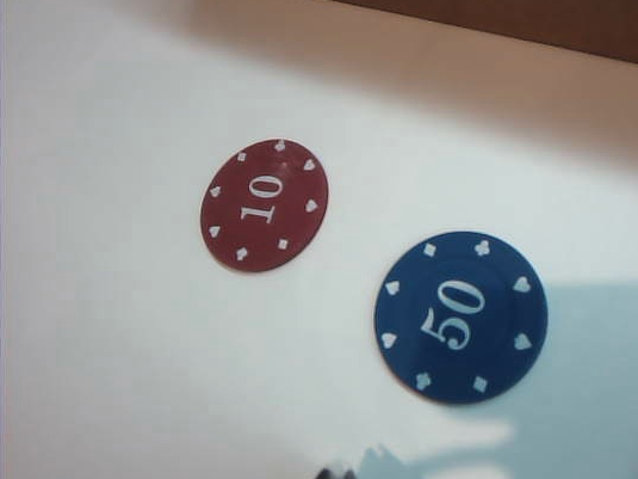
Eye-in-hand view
Let me know the depth of the blue chip.
0.120 m
the blue chip, width
0.039 m
